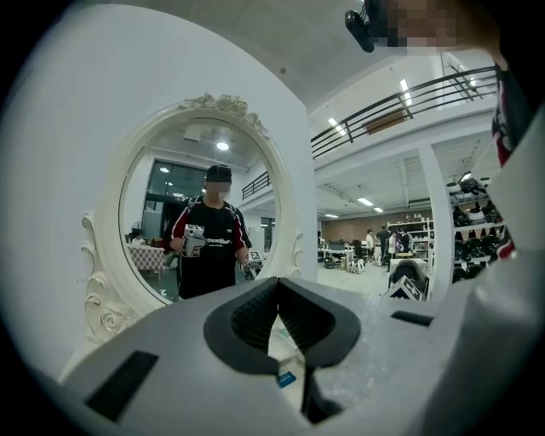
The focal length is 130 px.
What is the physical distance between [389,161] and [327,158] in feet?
4.06

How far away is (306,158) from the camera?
0.60 meters

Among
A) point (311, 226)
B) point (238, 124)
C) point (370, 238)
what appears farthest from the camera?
point (370, 238)

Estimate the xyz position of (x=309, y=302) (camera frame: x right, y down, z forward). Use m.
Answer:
(0.022, 0.054, 0.069)

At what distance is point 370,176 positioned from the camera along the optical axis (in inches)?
99.55

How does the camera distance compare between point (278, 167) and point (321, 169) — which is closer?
point (278, 167)

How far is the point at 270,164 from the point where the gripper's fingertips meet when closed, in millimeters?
407

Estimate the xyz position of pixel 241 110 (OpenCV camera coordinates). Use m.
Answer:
(-0.107, -0.344, 0.341)

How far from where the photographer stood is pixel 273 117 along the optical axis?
1.551ft

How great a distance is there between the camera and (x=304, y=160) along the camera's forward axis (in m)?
0.58

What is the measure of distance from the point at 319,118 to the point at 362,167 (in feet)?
10.62

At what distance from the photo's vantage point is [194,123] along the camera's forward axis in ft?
0.99

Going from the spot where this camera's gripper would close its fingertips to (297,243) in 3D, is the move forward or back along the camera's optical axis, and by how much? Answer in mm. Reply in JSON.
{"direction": "forward", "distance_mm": 332}

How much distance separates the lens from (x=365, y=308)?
52 mm

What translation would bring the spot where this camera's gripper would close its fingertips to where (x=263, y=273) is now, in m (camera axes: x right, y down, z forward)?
(-0.042, 0.127, 0.272)

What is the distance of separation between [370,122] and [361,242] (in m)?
5.03

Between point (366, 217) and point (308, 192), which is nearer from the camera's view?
point (308, 192)

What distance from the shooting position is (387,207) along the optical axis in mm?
5112

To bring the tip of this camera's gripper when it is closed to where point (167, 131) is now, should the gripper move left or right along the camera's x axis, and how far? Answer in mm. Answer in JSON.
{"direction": "left", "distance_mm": 300}

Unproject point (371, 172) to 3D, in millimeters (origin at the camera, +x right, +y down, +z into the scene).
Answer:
(2075, -939, 2290)

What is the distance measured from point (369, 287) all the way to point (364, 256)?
2934 mm

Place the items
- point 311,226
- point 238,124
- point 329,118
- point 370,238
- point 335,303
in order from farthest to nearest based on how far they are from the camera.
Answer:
point 370,238 → point 329,118 → point 311,226 → point 238,124 → point 335,303

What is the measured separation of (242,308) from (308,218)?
513 mm

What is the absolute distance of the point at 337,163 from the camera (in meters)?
2.40

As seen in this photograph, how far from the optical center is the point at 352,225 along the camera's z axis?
18.461 feet

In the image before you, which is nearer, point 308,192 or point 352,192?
point 308,192

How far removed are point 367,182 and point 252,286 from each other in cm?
399.5
